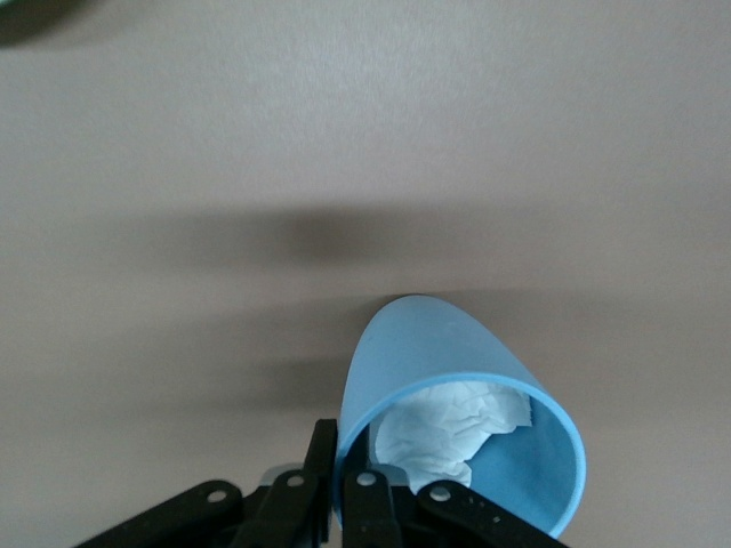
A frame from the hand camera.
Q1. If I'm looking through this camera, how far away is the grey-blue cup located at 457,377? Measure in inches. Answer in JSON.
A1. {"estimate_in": 4.8}

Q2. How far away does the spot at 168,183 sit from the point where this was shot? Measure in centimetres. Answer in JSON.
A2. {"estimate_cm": 20.6}

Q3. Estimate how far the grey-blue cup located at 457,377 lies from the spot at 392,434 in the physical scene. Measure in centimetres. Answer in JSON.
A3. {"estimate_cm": 6.9}

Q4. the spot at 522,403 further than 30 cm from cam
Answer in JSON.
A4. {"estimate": false}

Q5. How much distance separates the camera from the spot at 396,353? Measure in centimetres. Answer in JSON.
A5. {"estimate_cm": 14.9}

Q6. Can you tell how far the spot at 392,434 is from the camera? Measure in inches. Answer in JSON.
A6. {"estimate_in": 7.1}

